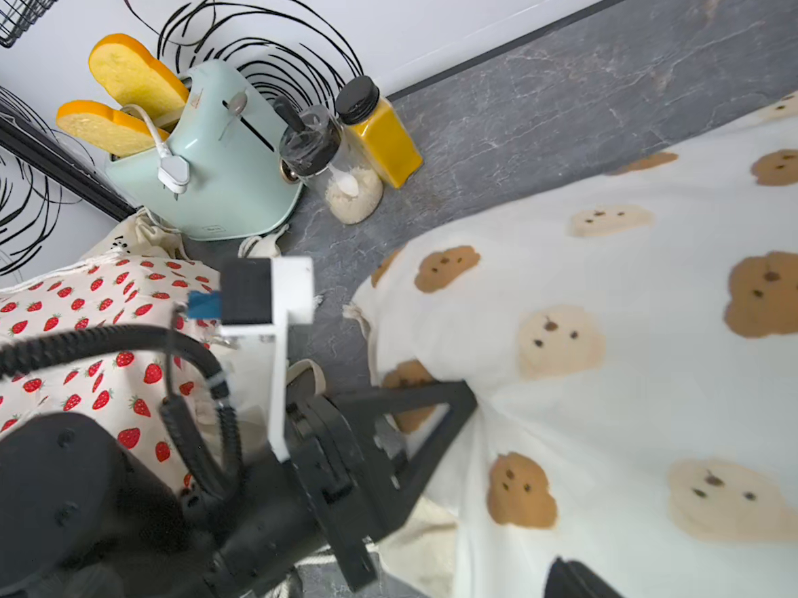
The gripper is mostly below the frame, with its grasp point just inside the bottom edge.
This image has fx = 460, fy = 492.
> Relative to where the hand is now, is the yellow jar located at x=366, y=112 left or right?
right
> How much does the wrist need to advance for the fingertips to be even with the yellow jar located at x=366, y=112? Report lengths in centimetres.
41.1 centimetres
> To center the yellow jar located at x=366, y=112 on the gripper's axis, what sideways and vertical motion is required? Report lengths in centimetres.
right 2.7 centimetres and up 6.5 centimetres
